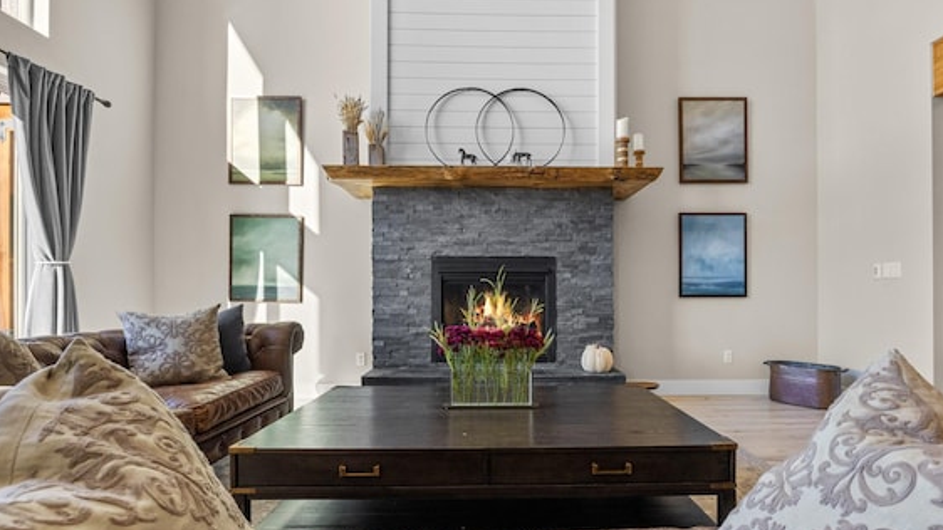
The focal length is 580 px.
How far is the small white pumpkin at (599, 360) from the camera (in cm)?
430.9
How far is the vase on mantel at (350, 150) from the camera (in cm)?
446.9
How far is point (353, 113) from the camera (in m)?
4.461
